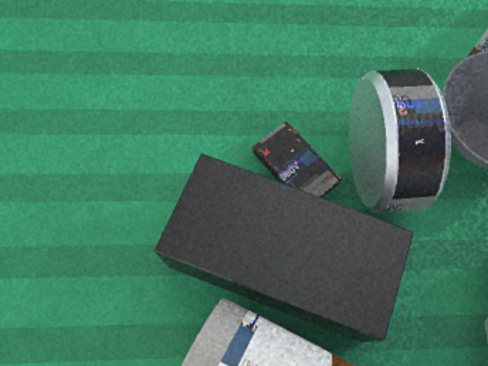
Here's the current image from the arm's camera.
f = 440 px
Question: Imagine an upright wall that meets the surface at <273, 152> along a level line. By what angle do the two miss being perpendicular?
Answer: roughly 0 degrees

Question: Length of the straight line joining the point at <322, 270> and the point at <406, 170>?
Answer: roughly 6.8 cm

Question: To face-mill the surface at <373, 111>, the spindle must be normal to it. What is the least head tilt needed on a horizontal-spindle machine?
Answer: roughly 0 degrees

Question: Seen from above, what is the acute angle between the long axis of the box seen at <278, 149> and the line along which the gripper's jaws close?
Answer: roughly 52 degrees

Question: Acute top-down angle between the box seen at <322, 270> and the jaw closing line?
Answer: roughly 23 degrees

